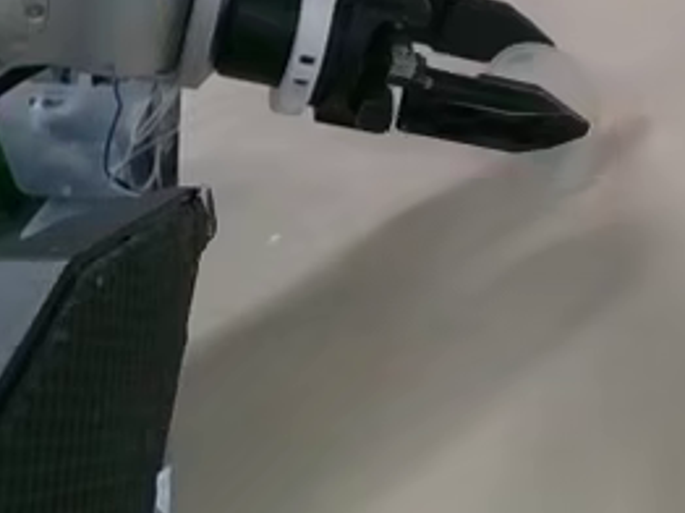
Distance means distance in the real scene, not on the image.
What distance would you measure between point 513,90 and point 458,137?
1.11 inches

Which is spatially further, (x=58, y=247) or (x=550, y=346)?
(x=550, y=346)

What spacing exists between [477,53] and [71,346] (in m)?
0.377

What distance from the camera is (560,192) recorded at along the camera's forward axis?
416mm

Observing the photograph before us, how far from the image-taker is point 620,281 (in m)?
0.370

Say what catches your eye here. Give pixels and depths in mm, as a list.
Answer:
- funnel (532, 64): 442 mm

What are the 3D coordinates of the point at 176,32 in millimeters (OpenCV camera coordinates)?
(-57, -78, 367)

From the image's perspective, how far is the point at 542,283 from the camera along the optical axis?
0.375m

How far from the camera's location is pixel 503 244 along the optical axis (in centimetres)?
39.6

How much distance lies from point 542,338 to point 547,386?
22 millimetres

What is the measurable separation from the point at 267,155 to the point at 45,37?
0.136 meters

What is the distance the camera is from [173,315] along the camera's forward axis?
0.097 m

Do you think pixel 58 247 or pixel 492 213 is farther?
pixel 492 213

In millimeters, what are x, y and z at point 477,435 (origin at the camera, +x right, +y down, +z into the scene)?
(42, 55, 327)

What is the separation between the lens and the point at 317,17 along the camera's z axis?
14.29 inches

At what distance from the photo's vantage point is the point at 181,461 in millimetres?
338

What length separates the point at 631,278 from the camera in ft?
1.215
